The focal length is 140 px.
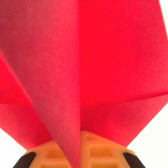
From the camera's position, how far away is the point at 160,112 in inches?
5.63

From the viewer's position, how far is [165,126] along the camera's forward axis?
0.15 meters

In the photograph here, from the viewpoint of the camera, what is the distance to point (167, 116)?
0.14 meters

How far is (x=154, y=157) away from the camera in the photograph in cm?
15.7

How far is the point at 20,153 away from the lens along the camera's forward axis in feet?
0.47

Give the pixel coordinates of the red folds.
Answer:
[107,63]

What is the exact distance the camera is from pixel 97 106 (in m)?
0.08

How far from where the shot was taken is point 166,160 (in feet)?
0.52

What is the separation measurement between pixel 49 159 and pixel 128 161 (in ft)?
0.11

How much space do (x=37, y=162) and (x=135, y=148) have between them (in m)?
0.13

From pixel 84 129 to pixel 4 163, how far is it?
0.390 feet

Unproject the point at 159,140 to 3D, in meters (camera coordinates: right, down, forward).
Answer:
(0.083, 0.062, 0.152)

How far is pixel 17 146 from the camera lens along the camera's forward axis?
140mm

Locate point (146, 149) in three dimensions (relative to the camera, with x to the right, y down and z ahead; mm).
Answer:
(70, 74, 154)
